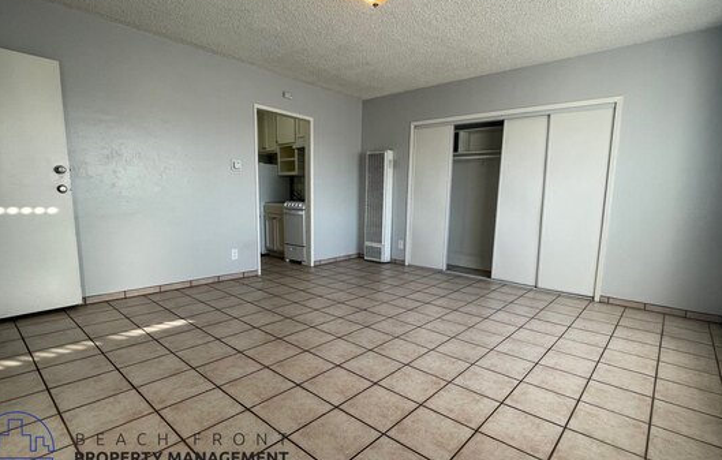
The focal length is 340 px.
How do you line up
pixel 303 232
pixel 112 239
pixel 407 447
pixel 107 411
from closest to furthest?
pixel 407 447
pixel 107 411
pixel 112 239
pixel 303 232

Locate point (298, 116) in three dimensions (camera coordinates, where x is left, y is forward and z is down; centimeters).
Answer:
(85, 485, -155)

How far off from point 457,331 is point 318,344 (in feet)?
3.76

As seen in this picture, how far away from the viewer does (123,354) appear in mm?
2339

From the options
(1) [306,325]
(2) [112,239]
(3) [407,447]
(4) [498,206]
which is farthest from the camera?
(4) [498,206]

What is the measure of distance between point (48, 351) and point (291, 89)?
3.76m

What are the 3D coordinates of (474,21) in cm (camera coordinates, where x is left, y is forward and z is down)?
(-99, 297, -179)

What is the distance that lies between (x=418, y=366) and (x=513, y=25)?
2.95 m

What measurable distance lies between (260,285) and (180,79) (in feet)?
7.74

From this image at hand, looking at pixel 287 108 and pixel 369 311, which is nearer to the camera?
pixel 369 311

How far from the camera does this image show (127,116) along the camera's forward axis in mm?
3432

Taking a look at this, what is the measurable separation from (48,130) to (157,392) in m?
2.43

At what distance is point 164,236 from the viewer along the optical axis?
3755 millimetres

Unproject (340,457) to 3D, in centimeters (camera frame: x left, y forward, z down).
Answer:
(8, 142, 96)

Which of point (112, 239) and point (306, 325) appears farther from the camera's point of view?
point (112, 239)

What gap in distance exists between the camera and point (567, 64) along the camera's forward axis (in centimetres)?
364

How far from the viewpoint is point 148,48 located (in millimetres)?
3514

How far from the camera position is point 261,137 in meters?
6.18

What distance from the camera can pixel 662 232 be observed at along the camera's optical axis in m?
3.14

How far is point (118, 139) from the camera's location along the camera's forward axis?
11.1ft

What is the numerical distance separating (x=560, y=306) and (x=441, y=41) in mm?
2923

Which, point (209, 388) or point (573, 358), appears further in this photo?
point (573, 358)

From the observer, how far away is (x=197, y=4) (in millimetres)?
2934
